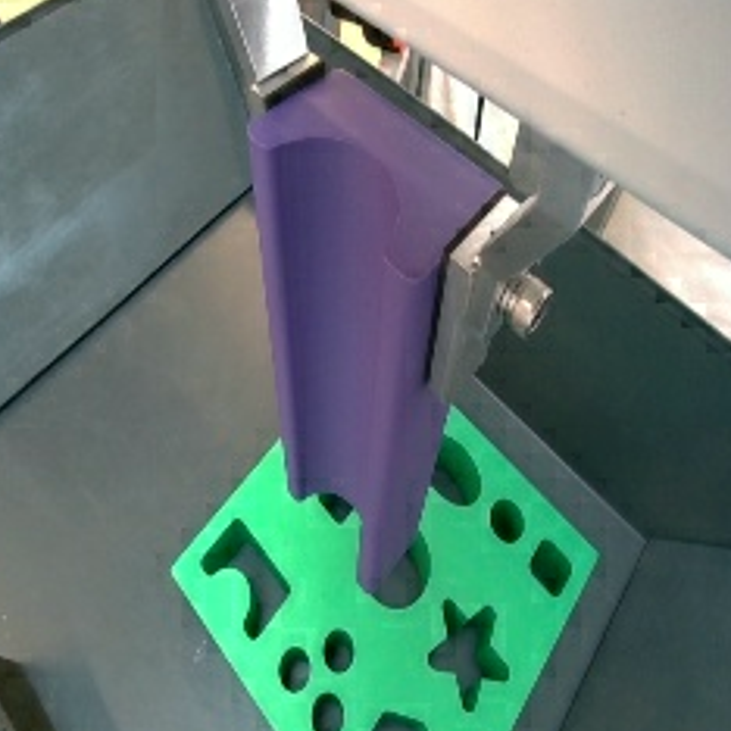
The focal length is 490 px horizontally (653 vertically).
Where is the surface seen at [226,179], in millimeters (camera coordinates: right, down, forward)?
(-161, -161, 559)

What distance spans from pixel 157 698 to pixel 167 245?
33.7cm

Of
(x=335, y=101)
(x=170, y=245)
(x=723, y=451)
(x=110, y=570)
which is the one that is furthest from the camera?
(x=170, y=245)

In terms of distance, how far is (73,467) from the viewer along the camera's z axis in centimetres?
43.1

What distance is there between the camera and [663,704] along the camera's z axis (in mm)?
338

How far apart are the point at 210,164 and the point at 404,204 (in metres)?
0.49

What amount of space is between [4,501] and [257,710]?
0.27 m

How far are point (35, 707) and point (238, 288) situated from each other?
1.066 ft

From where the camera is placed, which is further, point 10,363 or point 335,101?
point 10,363

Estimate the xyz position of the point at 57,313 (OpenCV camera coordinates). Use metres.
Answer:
(-0.304, -0.038, 0.467)

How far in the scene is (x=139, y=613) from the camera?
0.39m

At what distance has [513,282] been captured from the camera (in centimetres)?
11.1

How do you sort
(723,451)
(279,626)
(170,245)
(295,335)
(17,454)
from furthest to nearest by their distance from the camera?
1. (170,245)
2. (17,454)
3. (723,451)
4. (279,626)
5. (295,335)

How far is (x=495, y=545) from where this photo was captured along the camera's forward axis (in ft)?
1.22

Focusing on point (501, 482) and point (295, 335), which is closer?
point (295, 335)

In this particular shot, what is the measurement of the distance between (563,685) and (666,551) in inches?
4.87

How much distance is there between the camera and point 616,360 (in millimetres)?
394

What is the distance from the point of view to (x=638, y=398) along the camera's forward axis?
39.3cm

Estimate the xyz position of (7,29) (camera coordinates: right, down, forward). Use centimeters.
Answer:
(-33.5, -23.6, 44.5)

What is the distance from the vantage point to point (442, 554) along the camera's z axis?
36.8cm

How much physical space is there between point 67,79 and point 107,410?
0.820 feet

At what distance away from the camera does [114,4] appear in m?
0.49

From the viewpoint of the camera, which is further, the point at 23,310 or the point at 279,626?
the point at 23,310
